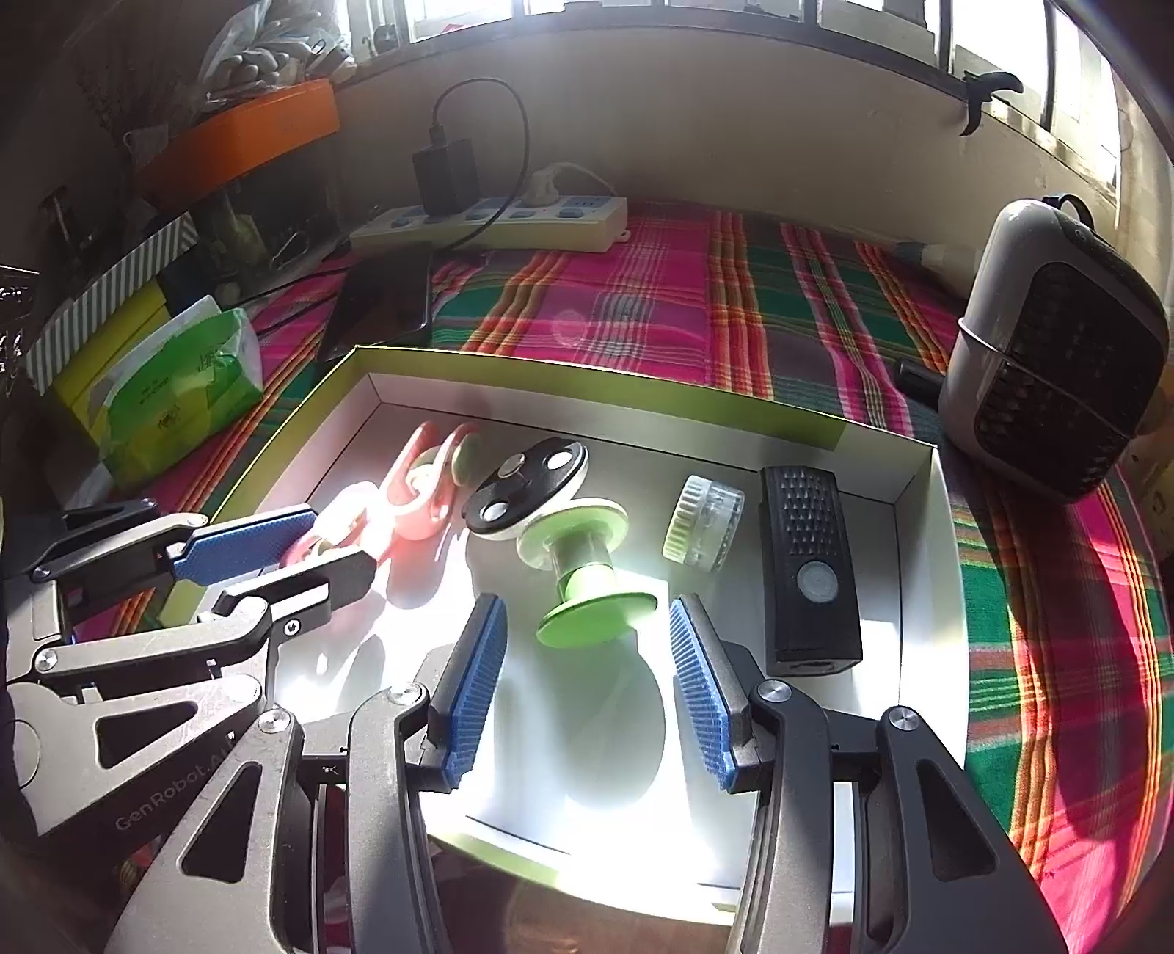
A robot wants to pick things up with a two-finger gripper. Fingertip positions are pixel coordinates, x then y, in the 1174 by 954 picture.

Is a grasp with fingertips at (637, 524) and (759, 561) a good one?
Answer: Yes

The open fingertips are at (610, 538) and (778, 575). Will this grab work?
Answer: No

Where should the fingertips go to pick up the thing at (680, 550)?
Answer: [[641, 522], [757, 564]]

